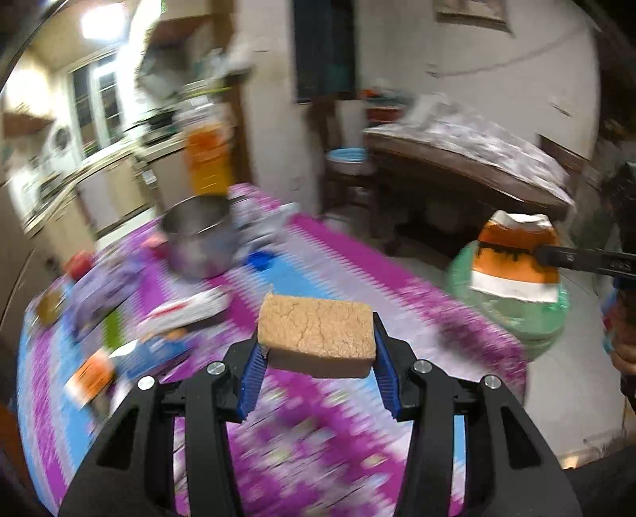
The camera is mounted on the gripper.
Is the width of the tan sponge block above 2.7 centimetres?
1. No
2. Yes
2
